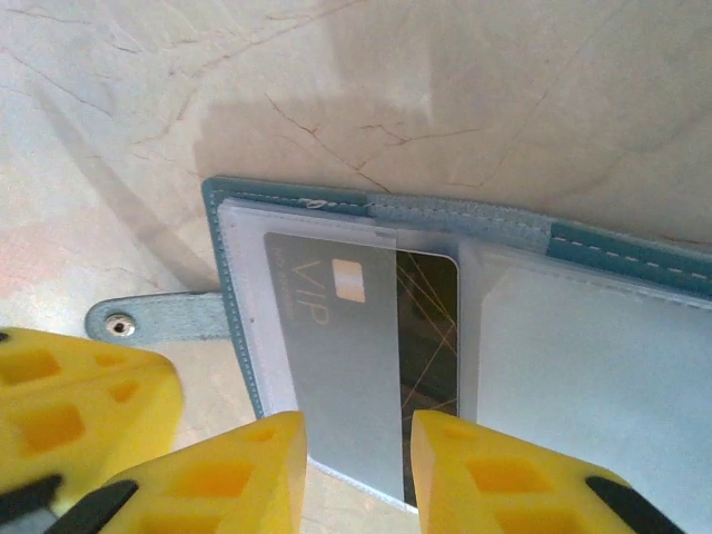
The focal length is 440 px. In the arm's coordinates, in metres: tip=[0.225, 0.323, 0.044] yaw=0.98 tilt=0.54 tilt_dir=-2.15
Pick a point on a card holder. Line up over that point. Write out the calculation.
Card holder: at (584, 336)
Where the gripper would land: (404, 371)
Error right in the image ≈ 0.037 m
Error up in the image ≈ 0.021 m
Image right, in the arm's axes = (cos(yaw), sin(yaw)) = (cos(0.98), sin(0.98)) = (0.557, 0.830)
Image up, in the arm's axes = (-sin(yaw), cos(yaw)) = (-0.830, 0.557)
Move = error right · image right + error up · image up = 0.037 · (0.557, 0.830) + 0.021 · (-0.830, 0.557) = (0.003, 0.042) m
Target = tip + move = (0.225, 0.323) + (0.003, 0.042) = (0.228, 0.365) m
Length of the move = √(0.003² + 0.042²) = 0.042 m
Lined up before the move (within 0.02 m)? 0.042 ≥ 0.02, so no
